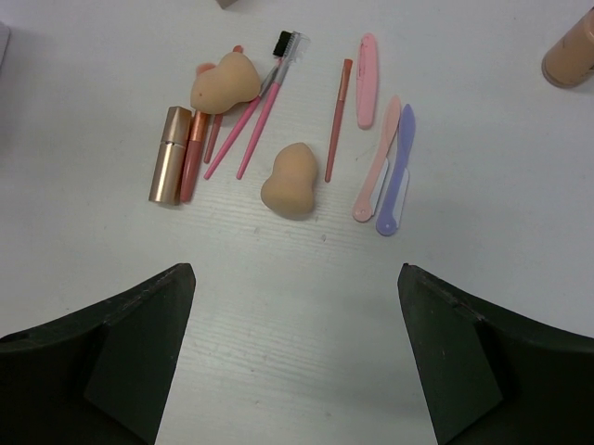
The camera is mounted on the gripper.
If a cover slid in from the right edge of the image, would the round tan bottle at pixel (x=568, y=64) be hidden after or before the rose-gold tube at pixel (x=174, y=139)? -> before
In a horizontally flipped copy of this photo, which side of the round tan bottle at pixel (x=568, y=64) would the rose-gold tube be on: right or left? -> right
Cropping slivers off the image's upper edge, which object is lost sooner, the round tan bottle at pixel (x=568, y=64) or the rose-gold tube? -> the round tan bottle
